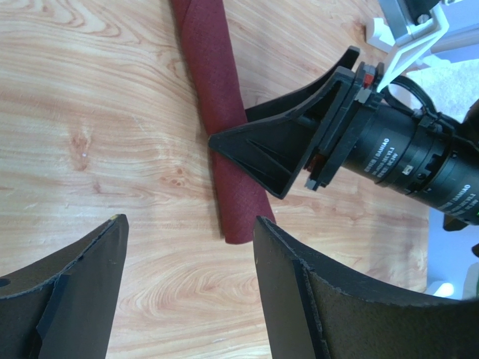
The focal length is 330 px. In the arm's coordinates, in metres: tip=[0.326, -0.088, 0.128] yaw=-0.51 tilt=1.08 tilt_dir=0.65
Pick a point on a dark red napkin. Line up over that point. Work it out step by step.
Dark red napkin: pixel (201, 20)
Spot straight below the gripper: (94, 214)
Error right in the image ≈ 0.076 m
Error up in the image ≈ 0.166 m
Image right, in the arm's axes = (cos(yaw), sin(yaw)) = (cos(-0.51), sin(-0.51)) = (0.873, -0.488)
Image up, in the arm's axes = (-sin(yaw), cos(yaw)) = (0.488, 0.873)
Move = error right * image right + error up * image up = 0.076 * (0.873, -0.488) + 0.166 * (0.488, 0.873) = (0.147, 0.108) m
Target = tip + move = (0.326, -0.088) + (0.147, 0.108) = (0.473, 0.020) m
Distance to move = sqrt(0.147^2 + 0.108^2) = 0.182 m
Lined up to begin with (within 0.02 m)? 0.182 >= 0.02, so no
